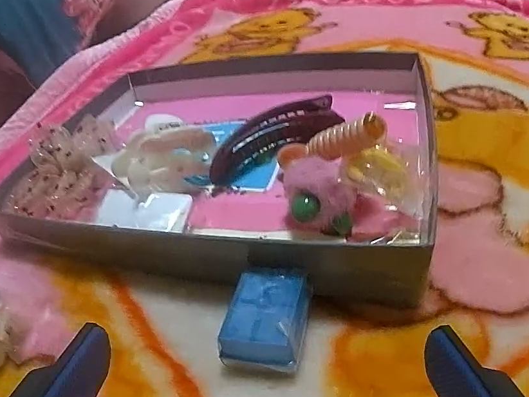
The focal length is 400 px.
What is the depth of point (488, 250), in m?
0.19
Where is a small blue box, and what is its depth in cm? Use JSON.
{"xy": [265, 321], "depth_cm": 15.4}
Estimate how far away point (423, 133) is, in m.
0.24
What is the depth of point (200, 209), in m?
0.25
